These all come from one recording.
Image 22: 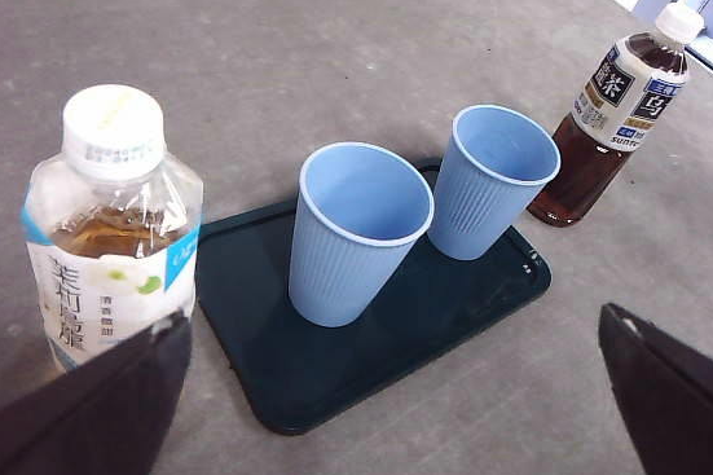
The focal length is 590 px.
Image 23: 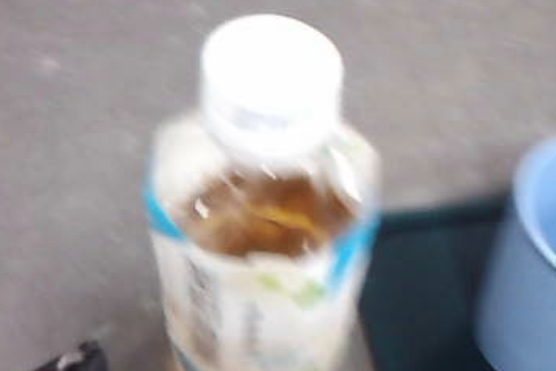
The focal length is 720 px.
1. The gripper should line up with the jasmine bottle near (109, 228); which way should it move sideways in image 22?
left
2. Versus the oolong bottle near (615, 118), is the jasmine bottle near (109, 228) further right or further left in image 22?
left
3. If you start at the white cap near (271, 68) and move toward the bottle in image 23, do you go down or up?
down
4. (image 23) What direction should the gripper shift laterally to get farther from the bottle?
right
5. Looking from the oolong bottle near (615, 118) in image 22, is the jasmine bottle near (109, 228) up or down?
down
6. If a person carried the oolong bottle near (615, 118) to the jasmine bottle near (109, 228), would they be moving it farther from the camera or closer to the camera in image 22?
closer
